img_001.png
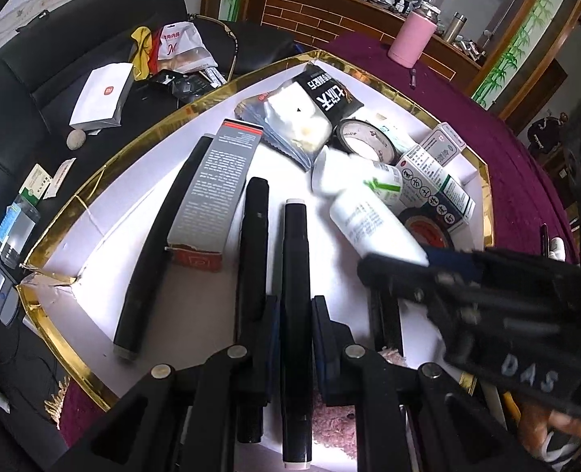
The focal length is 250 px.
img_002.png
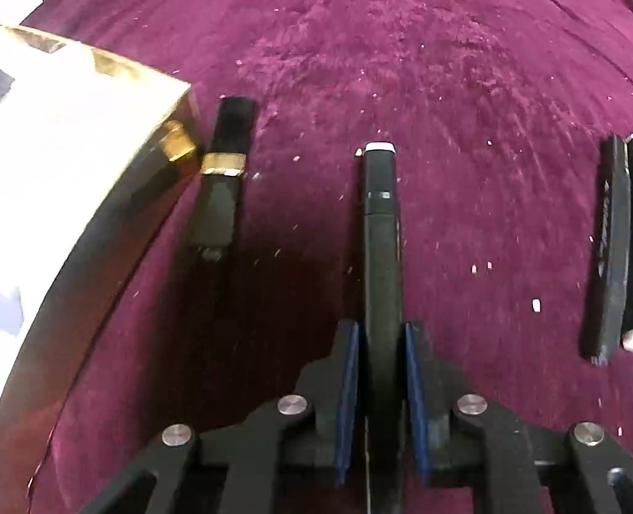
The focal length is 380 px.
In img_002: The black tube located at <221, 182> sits 14.1 centimeters from the camera.
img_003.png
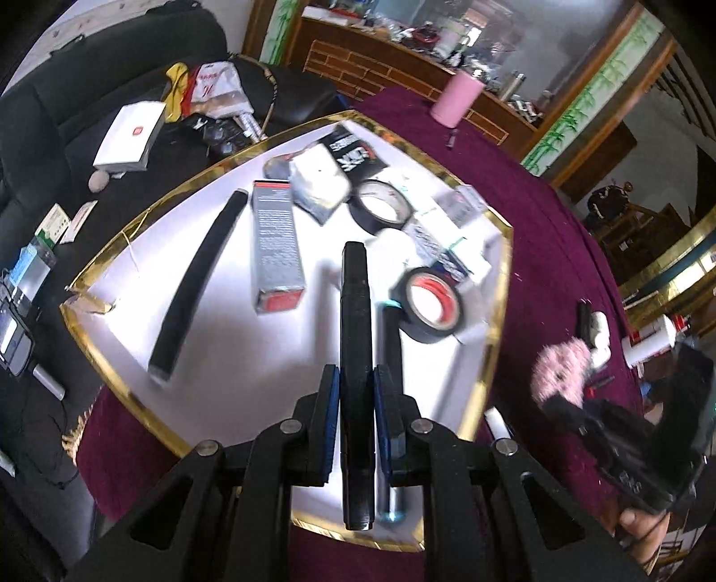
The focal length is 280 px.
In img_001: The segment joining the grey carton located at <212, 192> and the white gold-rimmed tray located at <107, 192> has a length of 6.0 centimeters.
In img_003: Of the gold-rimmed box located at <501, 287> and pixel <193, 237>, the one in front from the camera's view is pixel <193, 237>.
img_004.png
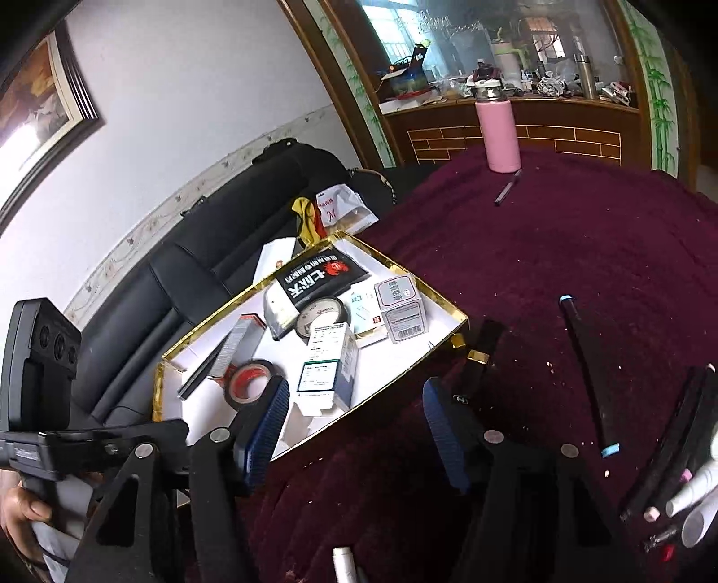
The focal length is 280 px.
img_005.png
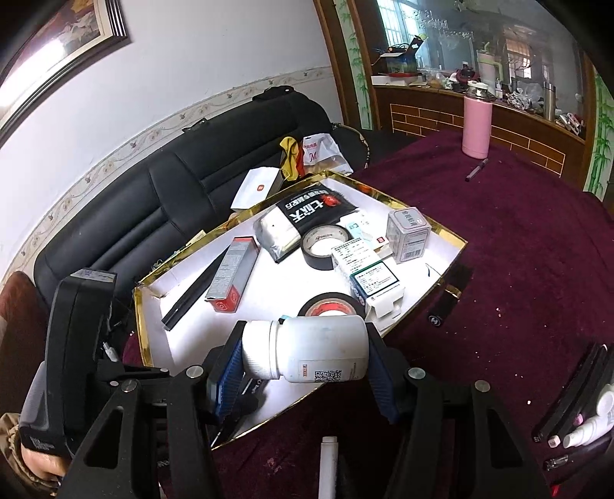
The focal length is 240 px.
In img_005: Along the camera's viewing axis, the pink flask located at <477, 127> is 33.2 centimeters out.
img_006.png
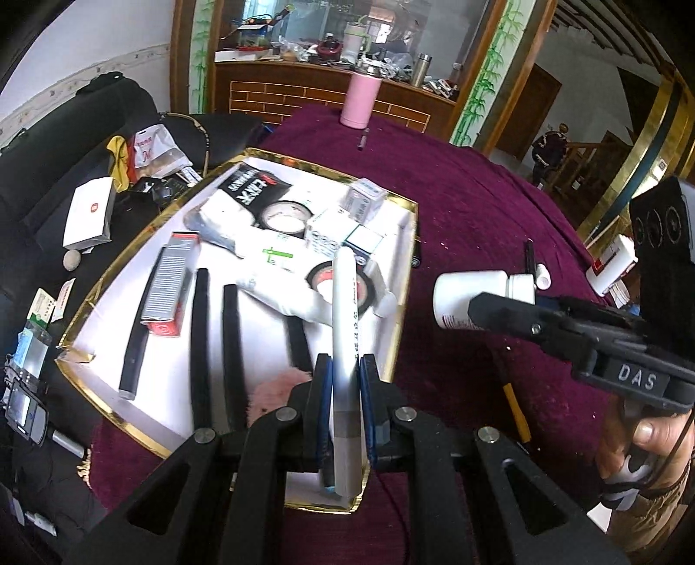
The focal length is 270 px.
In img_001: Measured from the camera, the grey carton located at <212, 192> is 12.0 centimeters away.
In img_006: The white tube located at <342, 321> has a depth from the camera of 12.6 centimeters.
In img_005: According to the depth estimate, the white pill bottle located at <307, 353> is 9.4 centimeters from the camera.
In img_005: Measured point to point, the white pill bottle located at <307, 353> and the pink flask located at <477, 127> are 54.7 centimeters apart.
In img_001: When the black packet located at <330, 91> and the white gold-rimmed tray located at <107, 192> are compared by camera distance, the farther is the black packet.
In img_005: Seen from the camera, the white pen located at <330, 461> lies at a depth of 12.6 centimeters.
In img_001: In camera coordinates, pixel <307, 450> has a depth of 7.6 centimeters.
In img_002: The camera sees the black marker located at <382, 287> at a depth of 12.2 centimeters.
